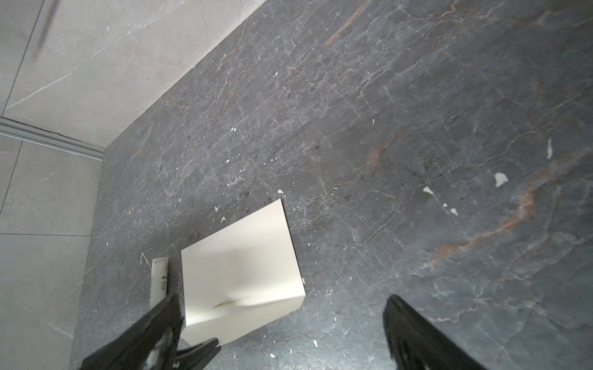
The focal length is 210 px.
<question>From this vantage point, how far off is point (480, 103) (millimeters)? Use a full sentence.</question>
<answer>The depth of point (480, 103) is 179 mm.</answer>
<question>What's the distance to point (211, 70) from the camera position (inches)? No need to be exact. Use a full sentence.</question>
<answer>The camera is separated from point (211, 70) by 17 in.</answer>
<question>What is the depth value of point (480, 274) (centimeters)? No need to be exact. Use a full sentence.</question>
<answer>From where the picture was taken, point (480, 274) is about 16 cm away.</answer>
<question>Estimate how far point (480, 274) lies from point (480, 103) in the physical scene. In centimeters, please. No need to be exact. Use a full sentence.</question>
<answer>Taking depth into account, point (480, 103) and point (480, 274) are 13 cm apart.</answer>
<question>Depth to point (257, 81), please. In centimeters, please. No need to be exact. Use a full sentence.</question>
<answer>In this image, the depth of point (257, 81) is roughly 35 cm.</answer>
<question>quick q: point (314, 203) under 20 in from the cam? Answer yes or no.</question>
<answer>yes</answer>
